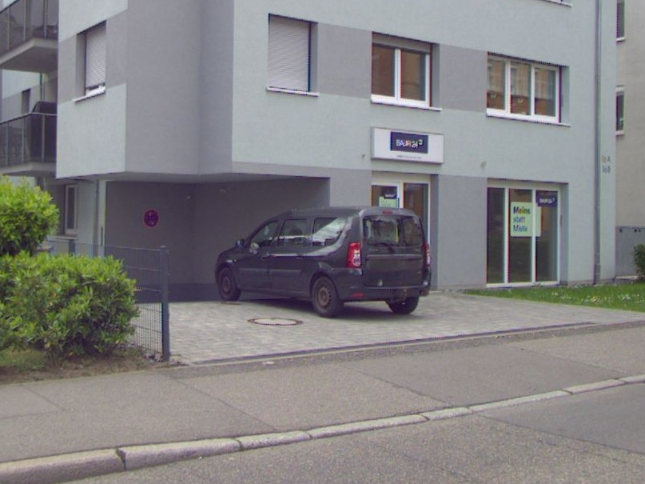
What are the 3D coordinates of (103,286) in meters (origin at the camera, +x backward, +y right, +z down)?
(-7.68, -2.19, 0.43)

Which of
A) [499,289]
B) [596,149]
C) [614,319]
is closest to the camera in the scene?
[614,319]

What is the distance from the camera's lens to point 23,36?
680 inches

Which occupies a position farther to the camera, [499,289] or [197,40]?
[499,289]

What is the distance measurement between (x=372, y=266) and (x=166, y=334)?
349cm

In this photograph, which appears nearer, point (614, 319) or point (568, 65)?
point (614, 319)

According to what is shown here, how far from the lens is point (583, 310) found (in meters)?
13.4

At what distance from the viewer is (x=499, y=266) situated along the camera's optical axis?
61.8 feet

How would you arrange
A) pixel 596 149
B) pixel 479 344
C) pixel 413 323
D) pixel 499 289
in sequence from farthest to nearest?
pixel 596 149 → pixel 499 289 → pixel 413 323 → pixel 479 344

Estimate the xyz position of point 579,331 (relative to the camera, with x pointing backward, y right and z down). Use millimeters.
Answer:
(-11193, 3304, 1120)

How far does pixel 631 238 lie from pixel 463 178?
5.15m

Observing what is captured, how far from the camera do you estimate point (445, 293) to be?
51.2ft

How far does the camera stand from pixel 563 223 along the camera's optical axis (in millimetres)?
19978

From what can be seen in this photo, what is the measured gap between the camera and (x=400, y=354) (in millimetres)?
8986

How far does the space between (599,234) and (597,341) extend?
35.8 ft

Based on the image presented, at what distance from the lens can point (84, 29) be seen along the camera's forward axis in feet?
49.1

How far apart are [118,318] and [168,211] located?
11.3 meters

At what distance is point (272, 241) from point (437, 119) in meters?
5.62

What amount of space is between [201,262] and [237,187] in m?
2.25

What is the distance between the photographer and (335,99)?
1525 cm

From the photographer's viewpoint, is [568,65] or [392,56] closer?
[392,56]

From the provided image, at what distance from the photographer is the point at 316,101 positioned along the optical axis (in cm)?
1485

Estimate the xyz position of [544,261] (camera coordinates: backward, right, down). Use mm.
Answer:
(-20234, 5225, 420)
